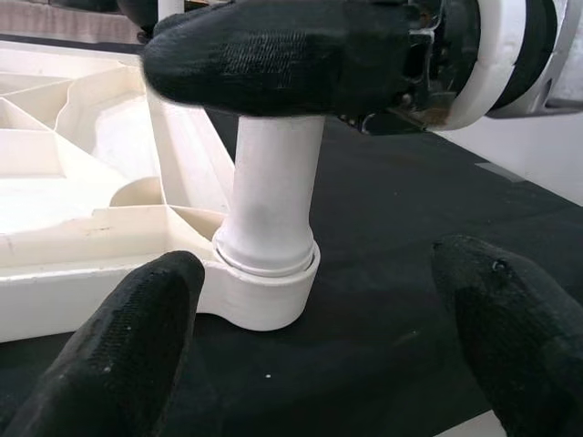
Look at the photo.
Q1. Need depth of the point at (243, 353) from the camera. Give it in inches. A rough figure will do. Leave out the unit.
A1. 6

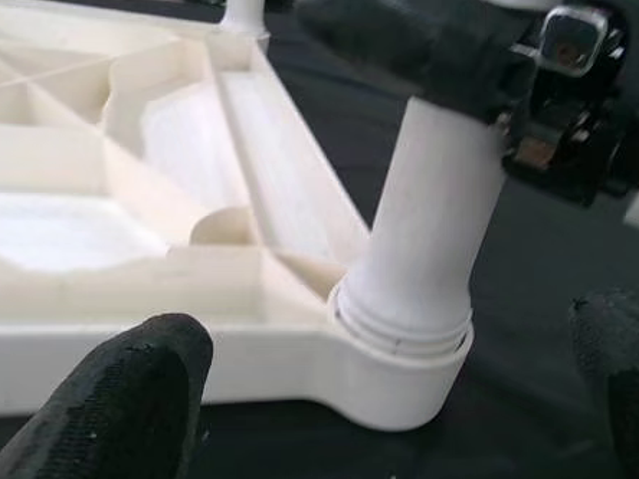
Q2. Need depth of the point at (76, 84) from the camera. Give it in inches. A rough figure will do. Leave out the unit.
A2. 13

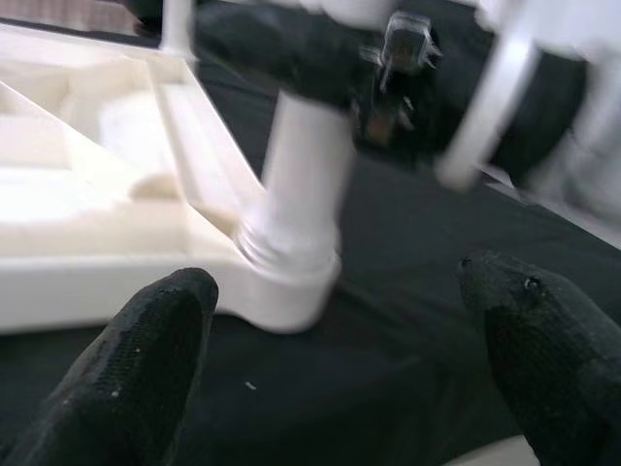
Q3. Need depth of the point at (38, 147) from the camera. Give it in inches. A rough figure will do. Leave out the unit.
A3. 9

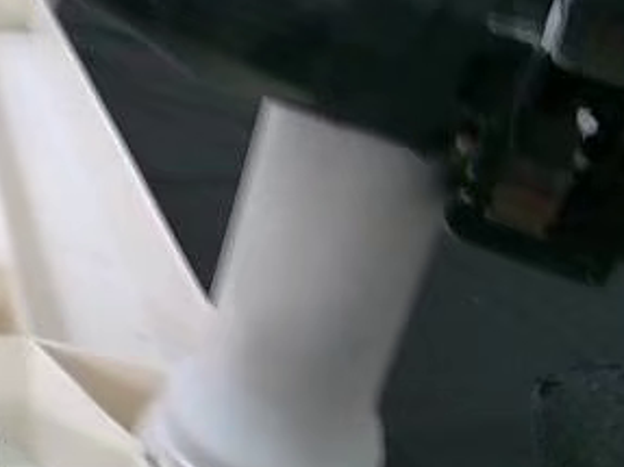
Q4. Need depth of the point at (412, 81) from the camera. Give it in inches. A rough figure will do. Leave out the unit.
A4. 4

